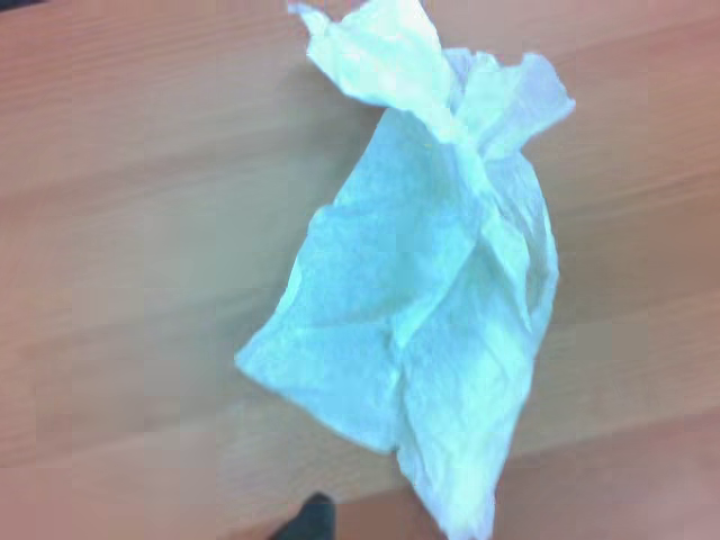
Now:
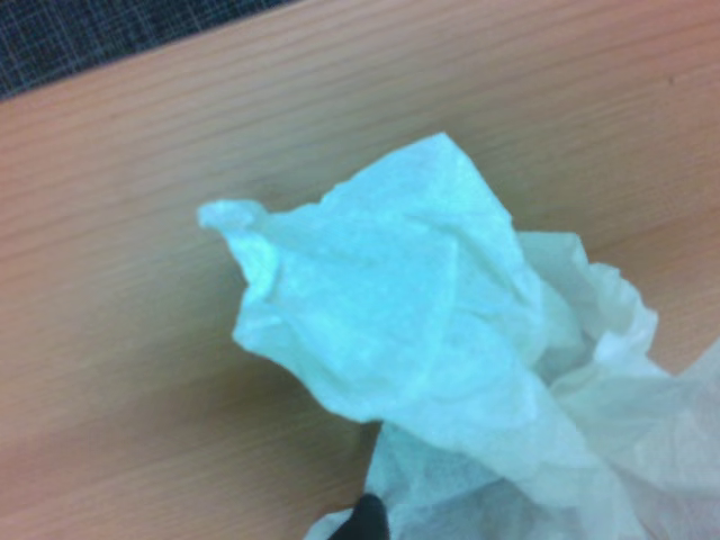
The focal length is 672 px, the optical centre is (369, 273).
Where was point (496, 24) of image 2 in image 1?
out of view
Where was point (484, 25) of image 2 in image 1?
out of view
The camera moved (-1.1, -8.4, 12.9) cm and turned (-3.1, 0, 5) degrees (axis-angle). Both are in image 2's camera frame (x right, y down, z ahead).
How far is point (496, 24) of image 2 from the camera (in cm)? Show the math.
Same point in image 1: out of view, so can't triangulate
Depth by eye ≈ 18.6 cm
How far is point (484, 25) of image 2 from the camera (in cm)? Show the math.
Same point in image 1: out of view, so can't triangulate
Depth by eye ≈ 18.6 cm
